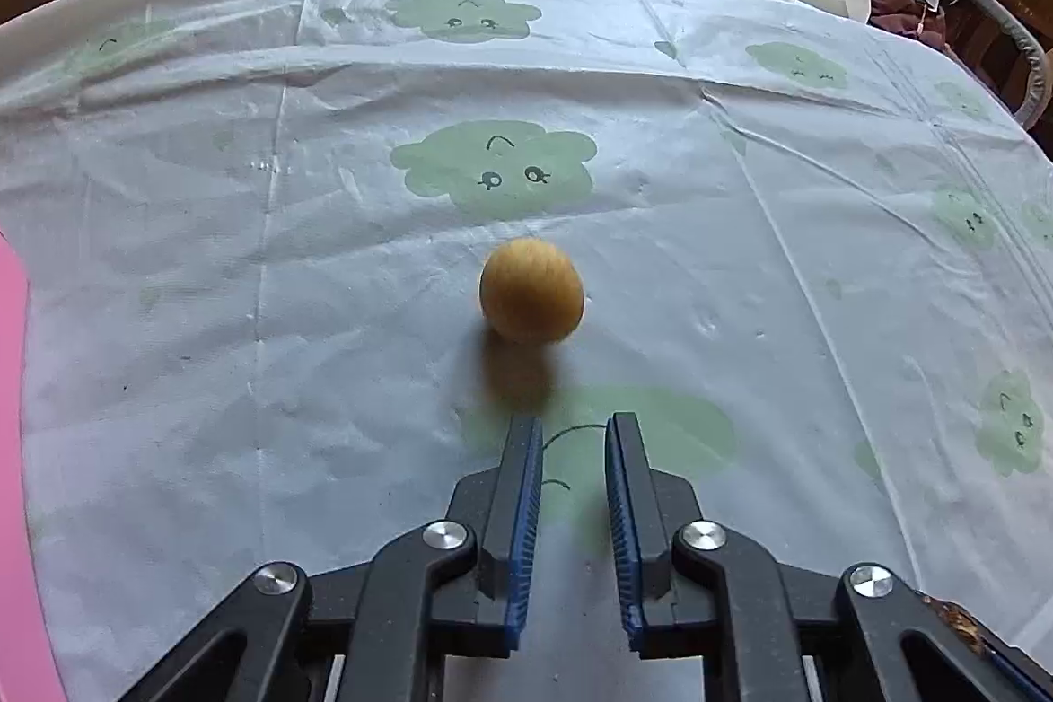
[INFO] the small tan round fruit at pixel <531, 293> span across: 24 mm
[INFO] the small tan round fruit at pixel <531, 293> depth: 125 mm
